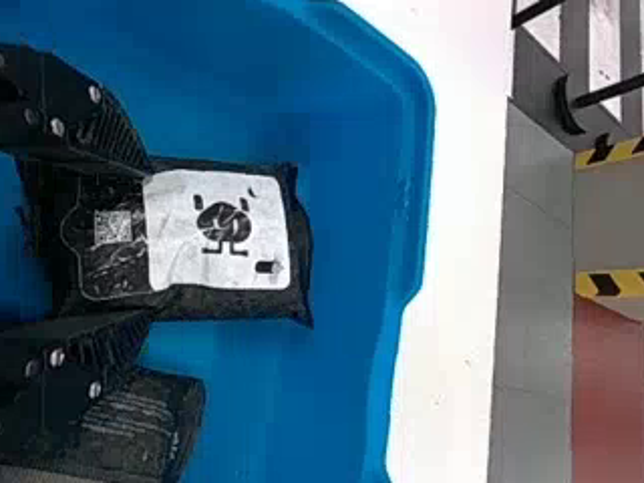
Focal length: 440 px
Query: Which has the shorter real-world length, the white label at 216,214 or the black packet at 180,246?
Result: white label
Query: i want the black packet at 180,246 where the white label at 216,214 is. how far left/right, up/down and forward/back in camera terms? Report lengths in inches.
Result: right: 0.6 / up: 0.6 / forward: 0.4
